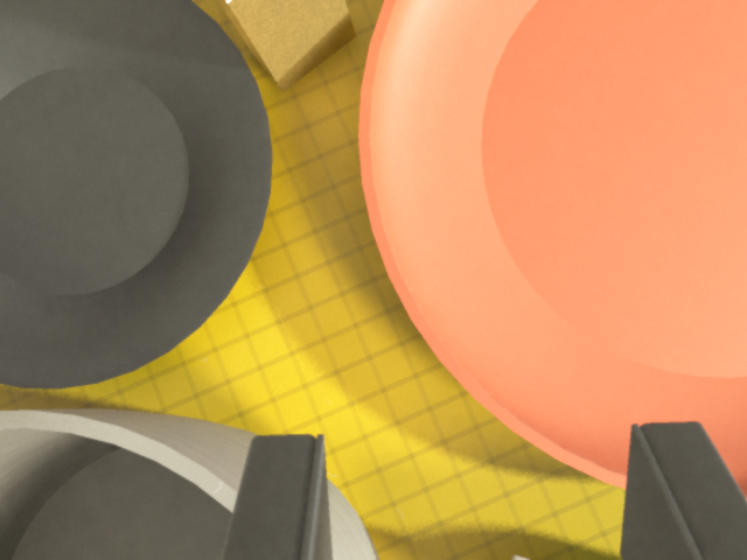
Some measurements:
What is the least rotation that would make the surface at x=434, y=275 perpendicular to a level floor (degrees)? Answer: 61 degrees
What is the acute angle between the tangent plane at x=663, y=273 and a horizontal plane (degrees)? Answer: 0 degrees
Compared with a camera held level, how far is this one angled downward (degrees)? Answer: 81 degrees
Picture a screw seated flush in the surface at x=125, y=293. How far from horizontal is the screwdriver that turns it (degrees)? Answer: 61 degrees
